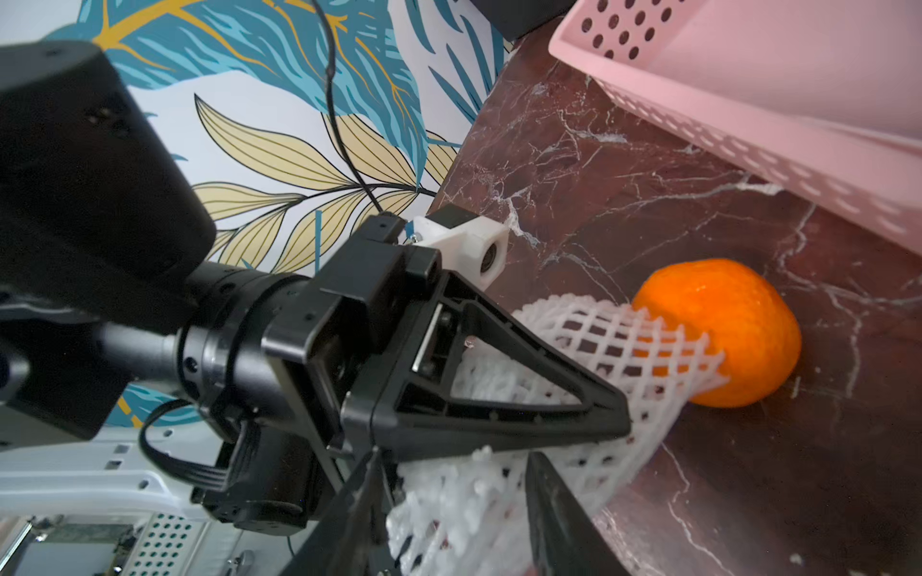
Query: Would the horizontal pixel coordinate of the centre be smaller than that of the orange seen at (715, 296)?
Result: yes
Query: Relative to the pink basket seen at (785, 85), is steering to the left a move toward or away from it?
Result: away from
Query: Moving the pink basket seen at (785, 85) which way, right or left, would make it less off-centre in the picture?
Result: left
